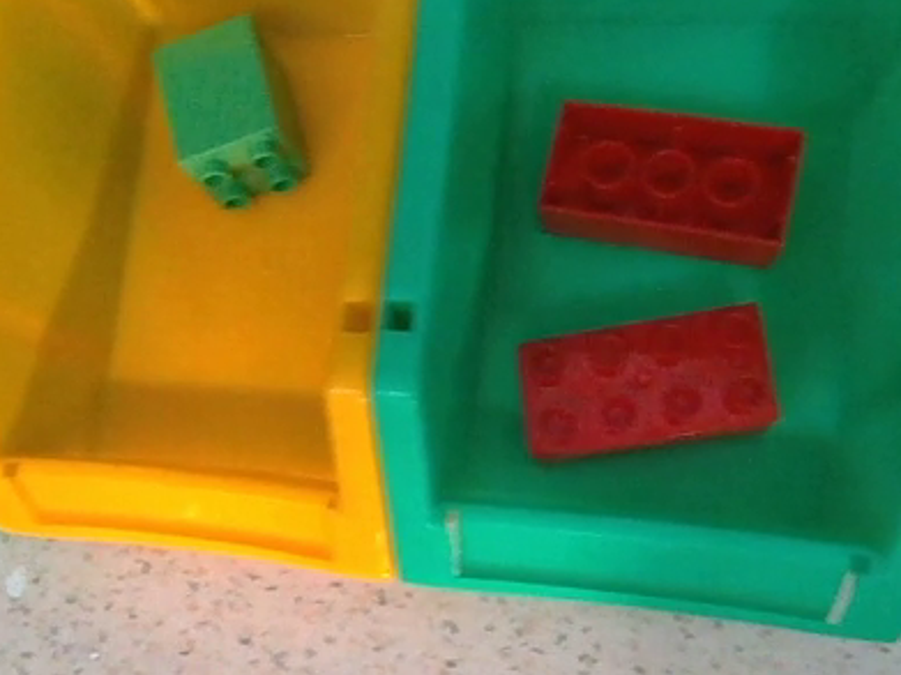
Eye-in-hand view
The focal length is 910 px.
Question: in the photo, does the yellow-orange bin seen at column 132, row 355 have to go down or up to get to the red lego seen at column 680, row 183?
Answer: up

Question: Which side of the image would the red lego seen at column 680, row 183 move toward on its way to the green lego seen at column 229, row 111, the left or the right?
Answer: left

Question: In the picture, is the yellow-orange bin seen at column 132, row 355 further left or further right than the red lego seen at column 680, row 183?
Answer: left

Question: To reach the green lego seen at column 229, row 111 in this image, which way should the yellow-orange bin seen at column 132, row 355 go vertically?
Answer: up

